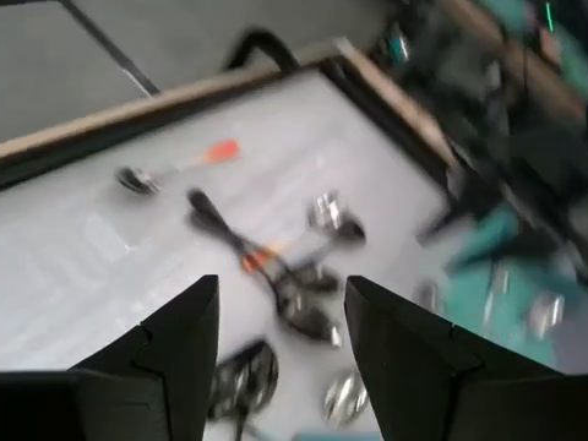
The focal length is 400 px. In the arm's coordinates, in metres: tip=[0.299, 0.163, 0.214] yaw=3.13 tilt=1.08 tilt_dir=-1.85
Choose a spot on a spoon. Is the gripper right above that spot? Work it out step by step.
Spoon: at (140, 181)
Going straight down, the gripper lands at: (118, 436)
Error right in the image ≈ -0.024 m (as if seen from straight overhead; perspective puts the point's pixel right of the landing spot)
Error up in the image ≈ 0.208 m
Image right, in the arm's axes = (cos(yaw), sin(yaw)) = (cos(3.13), sin(3.13)) = (-1.000, 0.012)
Image up, in the arm's axes = (-sin(yaw), cos(yaw)) = (-0.012, -1.000)
Move = error right · image right + error up · image up = -0.024 · (-1.000, 0.012) + 0.208 · (-0.012, -1.000) = (0.022, -0.208) m
Goal = tip + move = (0.299, 0.163) + (0.022, -0.208) = (0.321, -0.045) m
Distance to move = √(0.022² + (-0.208)²) = 0.209 m
Lined up (within 0.02 m)? 0.209 ≥ 0.02, so no
